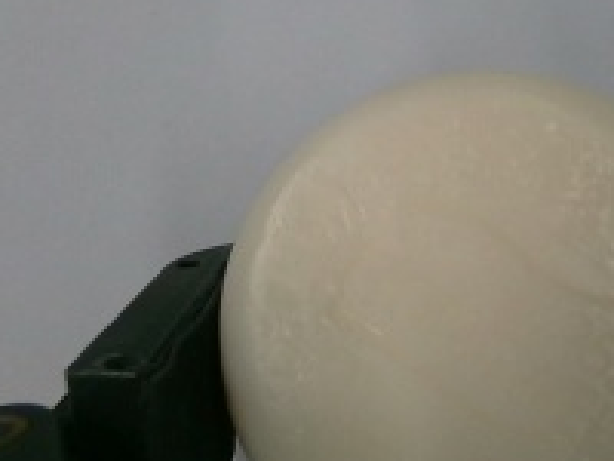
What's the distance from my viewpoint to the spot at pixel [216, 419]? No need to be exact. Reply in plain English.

Maybe 8 cm.

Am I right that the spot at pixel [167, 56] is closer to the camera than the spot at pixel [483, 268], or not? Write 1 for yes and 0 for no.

0

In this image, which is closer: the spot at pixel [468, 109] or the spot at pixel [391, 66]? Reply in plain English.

The spot at pixel [468, 109] sits closer.

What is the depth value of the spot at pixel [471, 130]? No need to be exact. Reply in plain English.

That's 7 cm.

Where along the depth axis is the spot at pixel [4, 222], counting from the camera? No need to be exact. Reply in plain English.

Its depth is about 12 cm.

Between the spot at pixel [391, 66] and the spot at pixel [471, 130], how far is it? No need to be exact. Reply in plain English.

About 5 cm, straight-line.

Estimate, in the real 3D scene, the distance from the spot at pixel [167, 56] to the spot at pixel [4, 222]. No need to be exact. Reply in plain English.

~4 cm

